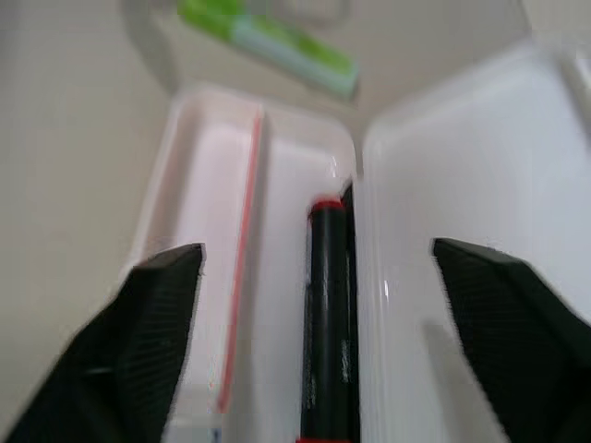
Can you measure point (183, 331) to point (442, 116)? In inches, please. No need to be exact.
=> The Euclidean distance from point (183, 331) to point (442, 116) measures 5 inches.
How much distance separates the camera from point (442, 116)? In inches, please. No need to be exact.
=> In this image, the depth of point (442, 116) is roughly 6 inches.
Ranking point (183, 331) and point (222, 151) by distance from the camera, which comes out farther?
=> Of the two, point (183, 331) and point (222, 151), the farther is point (222, 151).
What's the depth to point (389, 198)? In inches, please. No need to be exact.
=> Along the camera's viewing axis, point (389, 198) is 6 inches out.
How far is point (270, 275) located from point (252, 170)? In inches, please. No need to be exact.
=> The direct distance between point (270, 275) and point (252, 170) works out to 2 inches.
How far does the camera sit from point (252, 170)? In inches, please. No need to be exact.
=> The image puts point (252, 170) at a depth of 7 inches.
